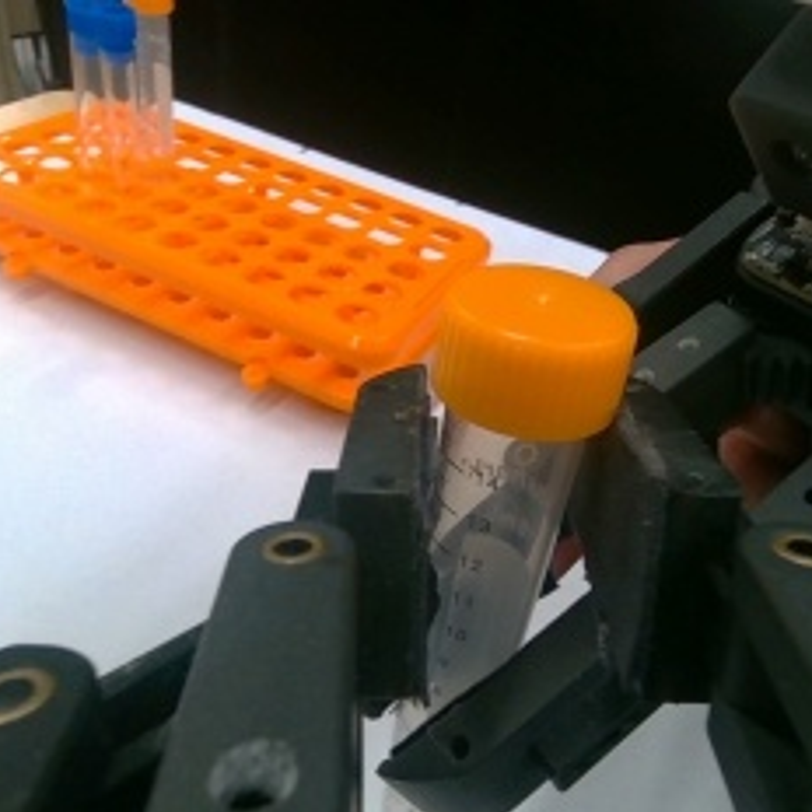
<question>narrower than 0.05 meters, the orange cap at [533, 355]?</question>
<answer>Yes</answer>
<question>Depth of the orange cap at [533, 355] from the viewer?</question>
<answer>It's about 3.2 inches away.</answer>
